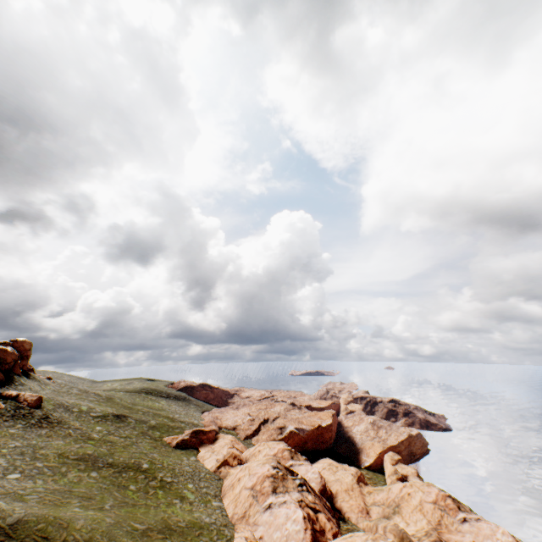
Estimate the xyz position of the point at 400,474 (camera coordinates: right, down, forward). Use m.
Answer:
(29.01, 45.45, 60.47)

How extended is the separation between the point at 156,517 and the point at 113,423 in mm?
29570

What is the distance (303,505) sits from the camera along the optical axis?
3088cm

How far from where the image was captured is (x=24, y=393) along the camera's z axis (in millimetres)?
43906

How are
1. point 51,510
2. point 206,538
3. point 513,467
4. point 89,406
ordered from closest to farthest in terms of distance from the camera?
point 51,510
point 206,538
point 89,406
point 513,467

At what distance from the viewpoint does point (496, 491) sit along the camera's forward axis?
6041 cm

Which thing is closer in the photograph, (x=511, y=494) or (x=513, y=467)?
(x=511, y=494)

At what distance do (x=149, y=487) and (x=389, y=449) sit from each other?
6255 cm

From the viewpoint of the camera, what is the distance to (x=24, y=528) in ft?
61.6

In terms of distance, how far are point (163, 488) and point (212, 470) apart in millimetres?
11696

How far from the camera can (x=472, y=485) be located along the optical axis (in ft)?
207

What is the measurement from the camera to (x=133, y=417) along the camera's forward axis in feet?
186

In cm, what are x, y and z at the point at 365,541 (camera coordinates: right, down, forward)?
(846, 2423, 2427)

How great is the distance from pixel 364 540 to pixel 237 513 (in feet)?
50.7

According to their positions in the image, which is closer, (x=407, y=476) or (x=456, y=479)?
(x=407, y=476)

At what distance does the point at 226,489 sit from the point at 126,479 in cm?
1297

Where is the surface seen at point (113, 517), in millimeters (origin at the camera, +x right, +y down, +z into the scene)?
(-14166, 22185, 24438)

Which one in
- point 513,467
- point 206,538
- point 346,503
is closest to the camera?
point 206,538

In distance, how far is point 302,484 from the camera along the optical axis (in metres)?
34.2

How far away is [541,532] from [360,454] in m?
34.9

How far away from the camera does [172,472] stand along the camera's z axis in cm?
3875

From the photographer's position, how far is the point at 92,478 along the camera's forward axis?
1248 inches

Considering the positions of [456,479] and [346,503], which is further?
[456,479]
